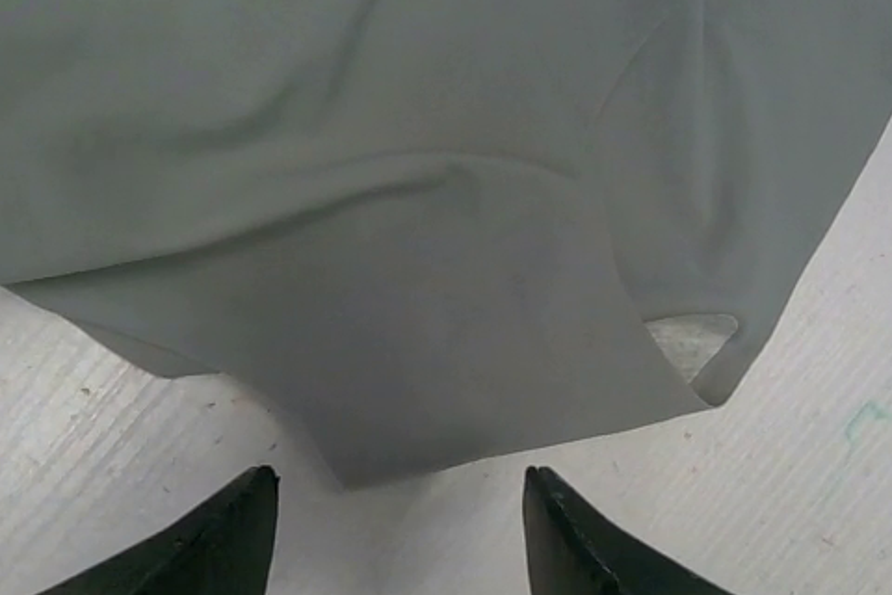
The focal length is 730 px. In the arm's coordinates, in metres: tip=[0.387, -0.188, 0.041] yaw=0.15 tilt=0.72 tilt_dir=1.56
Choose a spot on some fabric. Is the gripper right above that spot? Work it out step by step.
Fabric: at (391, 166)
Where the gripper would land: (390, 441)
Gap right in the picture: about 0.000 m
Gap up in the picture: about 0.067 m
Picture right, in the arm's axes = (cos(yaw), sin(yaw)) = (cos(0.15), sin(0.15)) = (0.989, 0.149)
Picture up, in the arm's axes = (-sin(yaw), cos(yaw)) = (-0.149, 0.989)
Move = gap right * picture right + gap up * picture up = 0.000 * (0.989, 0.149) + 0.067 * (-0.149, 0.989) = (-0.010, 0.066) m
New position = tip + move = (0.387, -0.188) + (-0.010, 0.066) = (0.377, -0.122) m
Length of the move = sqrt((-0.010)^2 + 0.066^2) = 0.067 m
Lined up (within 0.02 m)? 0.067 >= 0.02, so no
